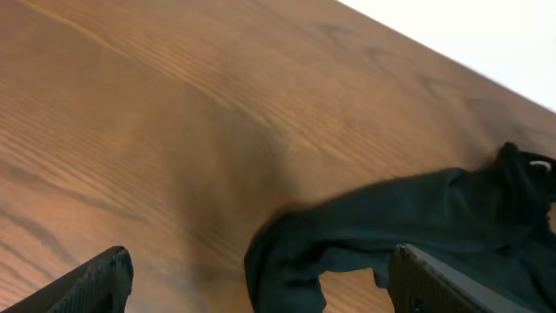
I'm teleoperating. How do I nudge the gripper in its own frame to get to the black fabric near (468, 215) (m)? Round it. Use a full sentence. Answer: The gripper should go 0.27 m right, 0.19 m down and 0.26 m forward.
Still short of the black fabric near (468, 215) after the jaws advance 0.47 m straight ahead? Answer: no
